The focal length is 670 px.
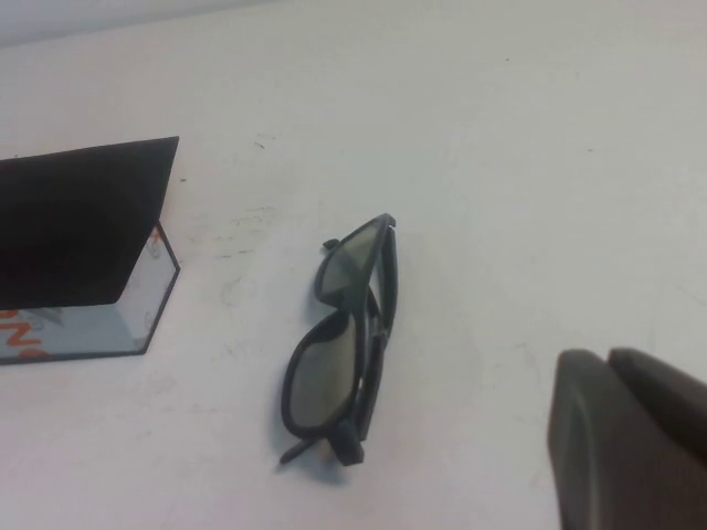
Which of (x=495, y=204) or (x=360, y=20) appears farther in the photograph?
(x=360, y=20)

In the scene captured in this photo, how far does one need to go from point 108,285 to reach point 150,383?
5.5 centimetres

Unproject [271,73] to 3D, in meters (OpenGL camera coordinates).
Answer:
(-0.072, 0.186, -0.607)

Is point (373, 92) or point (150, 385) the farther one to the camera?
point (373, 92)

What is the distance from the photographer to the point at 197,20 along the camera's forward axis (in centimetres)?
76.1

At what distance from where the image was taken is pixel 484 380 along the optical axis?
0.978 feet

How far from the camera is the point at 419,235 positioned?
0.39 m

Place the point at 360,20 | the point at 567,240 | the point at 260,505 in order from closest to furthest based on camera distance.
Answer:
the point at 260,505 < the point at 567,240 < the point at 360,20

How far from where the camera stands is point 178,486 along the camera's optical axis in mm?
288

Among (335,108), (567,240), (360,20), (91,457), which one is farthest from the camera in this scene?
(360,20)

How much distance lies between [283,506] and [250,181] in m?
0.26

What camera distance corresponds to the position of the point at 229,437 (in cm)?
30.2

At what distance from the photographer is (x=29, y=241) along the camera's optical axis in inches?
14.88

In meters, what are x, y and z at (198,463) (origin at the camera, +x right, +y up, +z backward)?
(-0.067, -0.081, -0.295)

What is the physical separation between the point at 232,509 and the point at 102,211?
7.75 inches

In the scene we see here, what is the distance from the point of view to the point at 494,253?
36.2 centimetres

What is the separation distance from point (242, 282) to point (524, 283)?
6.18 inches

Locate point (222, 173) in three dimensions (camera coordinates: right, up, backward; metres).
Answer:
(-0.093, 0.076, -0.485)

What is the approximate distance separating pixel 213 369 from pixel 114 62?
493 mm

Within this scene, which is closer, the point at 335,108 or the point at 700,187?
the point at 700,187

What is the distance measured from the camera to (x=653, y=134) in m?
0.42

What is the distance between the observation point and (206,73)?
63.7 centimetres

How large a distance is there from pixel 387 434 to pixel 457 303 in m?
0.09
